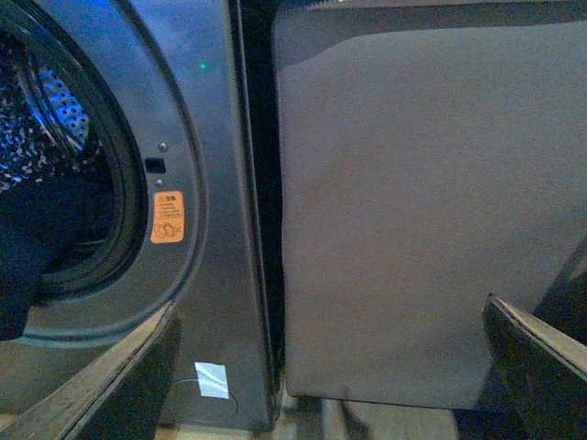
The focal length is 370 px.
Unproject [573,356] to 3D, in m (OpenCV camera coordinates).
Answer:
(0.055, 0.026, 0.071)

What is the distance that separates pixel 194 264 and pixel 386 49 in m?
0.281

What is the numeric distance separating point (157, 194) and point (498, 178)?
325 mm

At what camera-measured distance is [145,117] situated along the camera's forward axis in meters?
0.320

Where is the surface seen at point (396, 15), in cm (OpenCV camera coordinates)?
(7.8, -15.9, 27.5)

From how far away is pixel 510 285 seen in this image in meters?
0.395

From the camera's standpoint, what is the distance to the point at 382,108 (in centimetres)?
31.2

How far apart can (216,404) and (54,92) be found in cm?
62.1

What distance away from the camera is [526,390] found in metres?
0.084

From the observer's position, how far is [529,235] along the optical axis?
36.1cm

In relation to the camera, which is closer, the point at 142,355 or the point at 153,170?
the point at 142,355

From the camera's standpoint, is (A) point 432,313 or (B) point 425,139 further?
(A) point 432,313

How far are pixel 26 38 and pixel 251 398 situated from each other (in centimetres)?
49.3

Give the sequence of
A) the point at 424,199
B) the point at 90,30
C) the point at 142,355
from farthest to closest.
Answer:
the point at 424,199
the point at 90,30
the point at 142,355

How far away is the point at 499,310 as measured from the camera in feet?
0.295

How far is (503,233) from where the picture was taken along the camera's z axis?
363 mm

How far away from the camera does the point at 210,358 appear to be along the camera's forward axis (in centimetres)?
47.9

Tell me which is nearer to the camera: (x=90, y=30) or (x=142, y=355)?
(x=142, y=355)

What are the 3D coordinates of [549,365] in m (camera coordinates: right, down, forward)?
(0.053, 0.029, 0.074)

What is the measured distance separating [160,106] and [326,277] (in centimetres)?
24.7

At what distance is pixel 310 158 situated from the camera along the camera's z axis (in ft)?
1.138

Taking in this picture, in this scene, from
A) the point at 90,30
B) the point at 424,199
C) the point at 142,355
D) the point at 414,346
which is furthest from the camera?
the point at 414,346

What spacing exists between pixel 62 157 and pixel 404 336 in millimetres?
702
